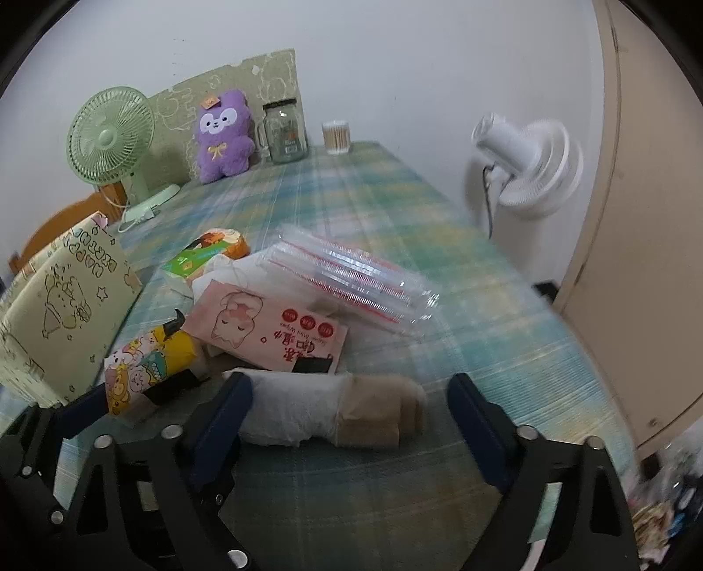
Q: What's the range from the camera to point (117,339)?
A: approx. 173 mm
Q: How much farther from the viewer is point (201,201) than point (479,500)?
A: approx. 318 mm
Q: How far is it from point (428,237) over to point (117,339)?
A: approx. 292 mm
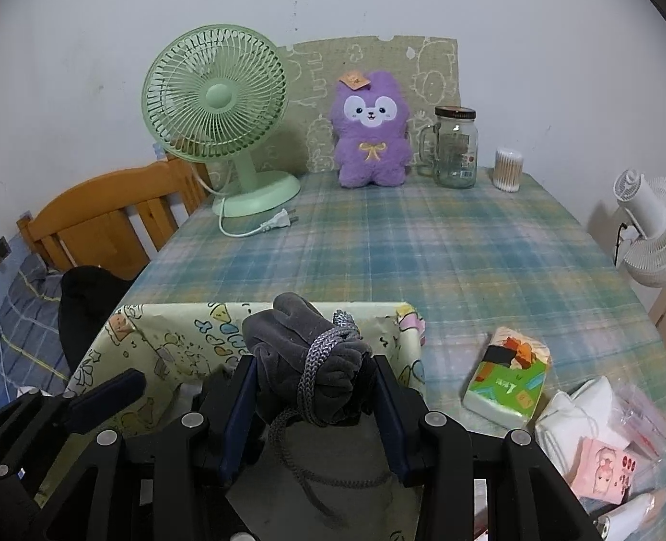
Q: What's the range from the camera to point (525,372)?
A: approx. 172 mm
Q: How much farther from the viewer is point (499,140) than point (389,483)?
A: approx. 367 mm
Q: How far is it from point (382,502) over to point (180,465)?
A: approx. 139 mm
